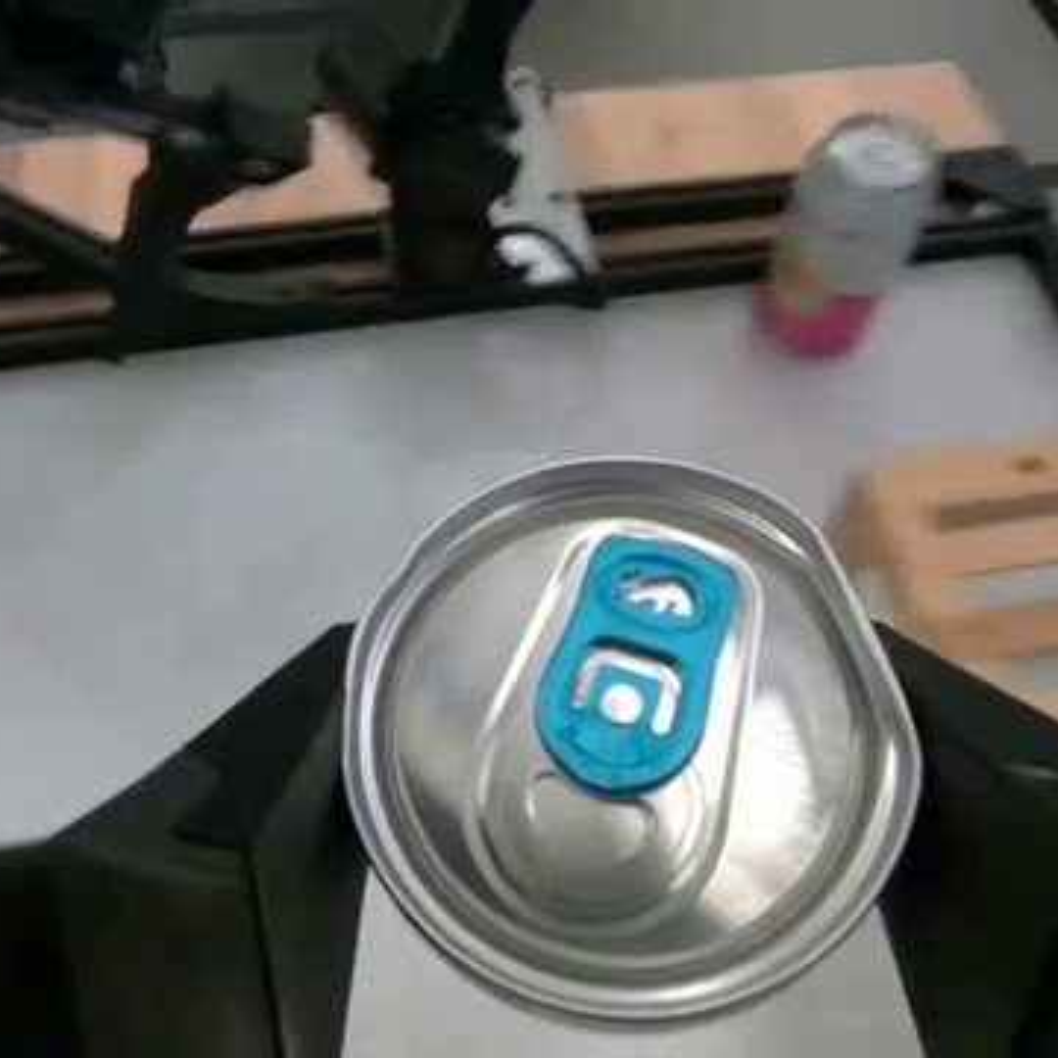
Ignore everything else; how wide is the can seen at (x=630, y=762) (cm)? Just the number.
5.0
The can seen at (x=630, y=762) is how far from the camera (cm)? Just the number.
8.6
